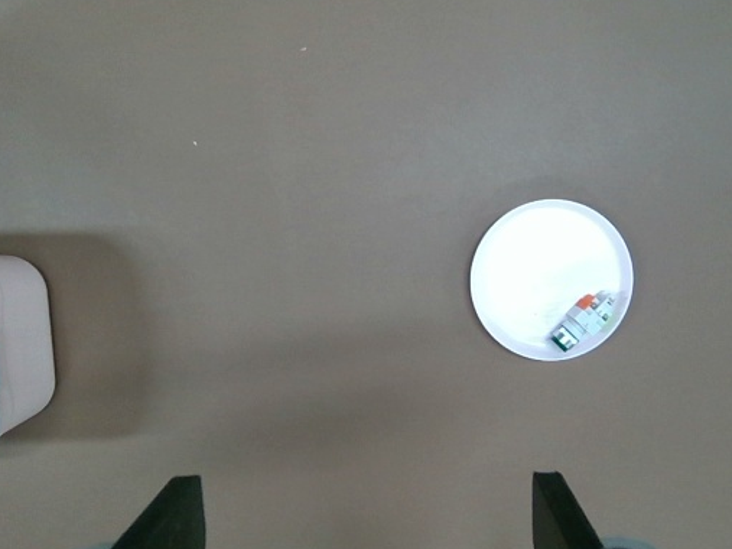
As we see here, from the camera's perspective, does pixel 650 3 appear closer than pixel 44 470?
Yes

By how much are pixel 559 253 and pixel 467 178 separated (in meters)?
0.137

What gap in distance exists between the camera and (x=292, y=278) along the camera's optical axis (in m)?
0.673

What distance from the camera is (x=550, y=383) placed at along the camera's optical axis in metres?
0.649

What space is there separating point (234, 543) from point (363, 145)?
517mm

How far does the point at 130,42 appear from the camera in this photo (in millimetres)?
672

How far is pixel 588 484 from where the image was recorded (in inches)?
25.72

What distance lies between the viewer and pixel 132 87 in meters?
0.676

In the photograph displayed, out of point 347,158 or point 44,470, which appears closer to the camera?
point 347,158

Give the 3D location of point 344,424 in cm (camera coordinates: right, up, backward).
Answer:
(-2.6, -18.2, -68.0)

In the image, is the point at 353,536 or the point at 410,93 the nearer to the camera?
the point at 410,93

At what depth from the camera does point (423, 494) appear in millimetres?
676

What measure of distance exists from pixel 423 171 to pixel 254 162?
0.651 feet

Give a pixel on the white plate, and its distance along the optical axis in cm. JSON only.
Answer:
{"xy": [545, 281], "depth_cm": 63.5}

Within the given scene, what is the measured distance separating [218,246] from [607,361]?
0.481 meters

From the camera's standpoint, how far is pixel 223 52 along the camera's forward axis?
662 mm

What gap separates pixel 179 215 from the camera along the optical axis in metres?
0.682

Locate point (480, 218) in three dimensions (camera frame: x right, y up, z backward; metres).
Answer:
(0.133, 0.064, -0.644)
